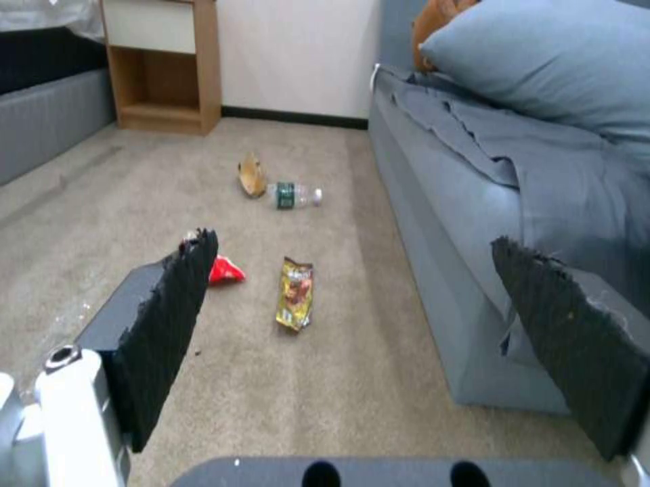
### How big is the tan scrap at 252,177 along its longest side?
~14.5cm

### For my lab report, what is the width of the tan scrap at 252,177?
~9.0cm

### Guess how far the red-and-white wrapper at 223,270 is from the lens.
~75.7cm

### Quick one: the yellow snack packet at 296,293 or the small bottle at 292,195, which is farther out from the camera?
the small bottle

